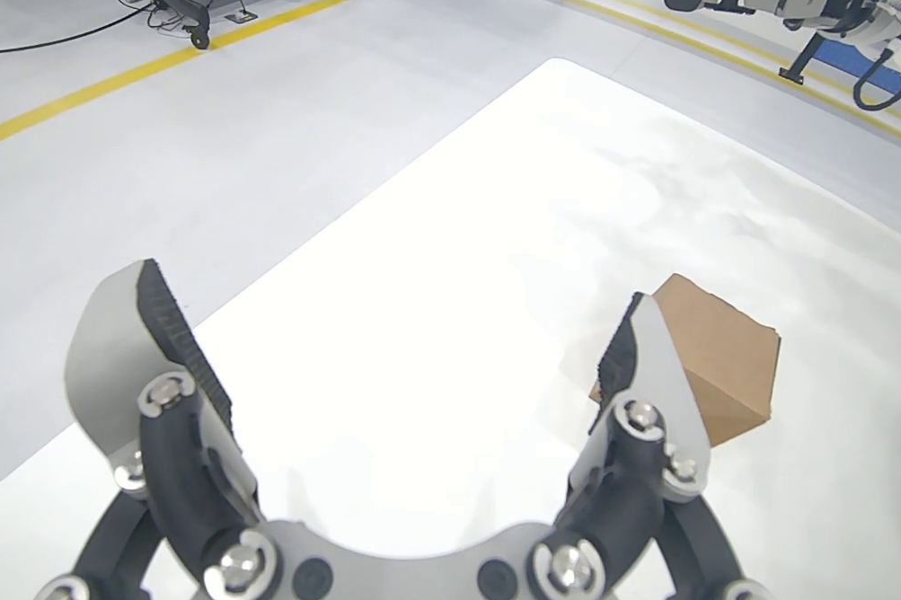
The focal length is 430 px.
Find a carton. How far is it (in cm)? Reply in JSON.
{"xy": [723, 352], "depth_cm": 27.6}
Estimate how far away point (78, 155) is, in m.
1.290
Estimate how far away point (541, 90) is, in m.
0.612
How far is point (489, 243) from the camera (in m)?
0.413
